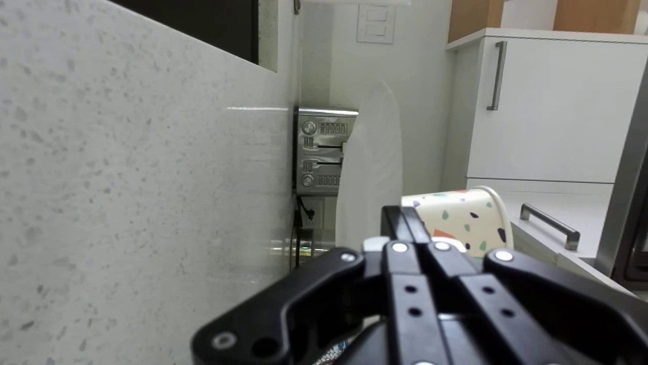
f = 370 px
How far does the camera sit from pixel column 225, row 74?
Answer: 0.305 metres
how far between pixel column 619, row 96 and the silver toaster at column 327, row 147
Answer: 0.782 metres
I'd like the distance from the camera to the silver toaster at column 327, row 147.
Answer: 1.015 metres
Along the optical axis, what's the offset from pixel column 45, row 304 to pixel column 92, row 279?
Answer: 0.023 metres
Distance from pixel column 225, row 74 to pixel column 538, row 229?
Answer: 0.687 metres
What is the distance between the camera and pixel column 538, row 229?
Answer: 0.736 metres
